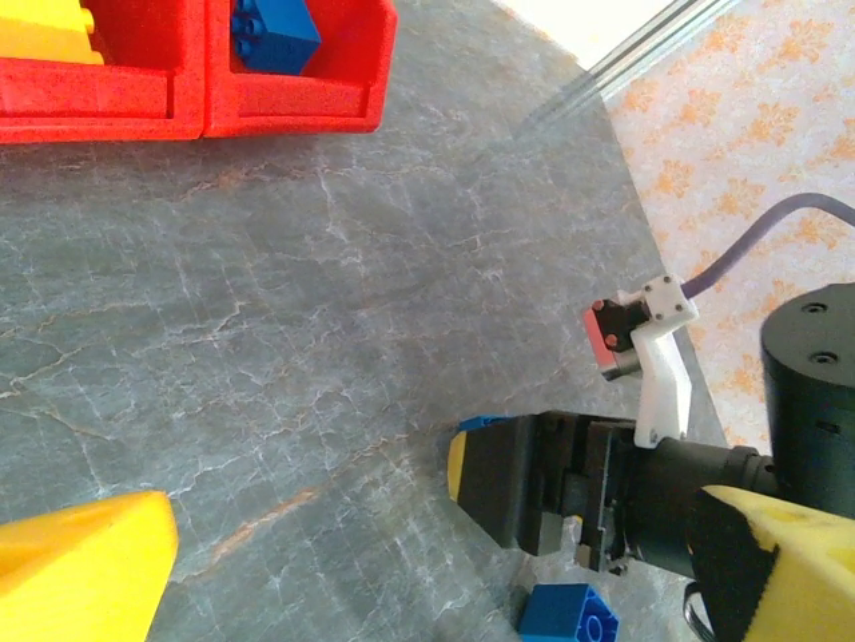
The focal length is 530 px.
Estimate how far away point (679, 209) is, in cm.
69.9
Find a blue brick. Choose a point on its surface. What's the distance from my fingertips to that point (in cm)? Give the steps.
Where the fingertips would meet: pixel (427, 516), depth ≈ 9.4 cm
Blue brick: pixel (563, 611), depth ≈ 28.3 cm
Ahead = object depth - fingertip depth = 28.3 - 9.4 = 18.9 cm
Right of the fingertips ≈ 7.6 cm
Down from the fingertips ≈ 12.2 cm
Total distance = √(ahead² + right² + down²) = √(18.9² + 7.6² + 12.2²) = 23.7 cm
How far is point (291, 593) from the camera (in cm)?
22.5
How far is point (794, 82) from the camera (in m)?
0.610
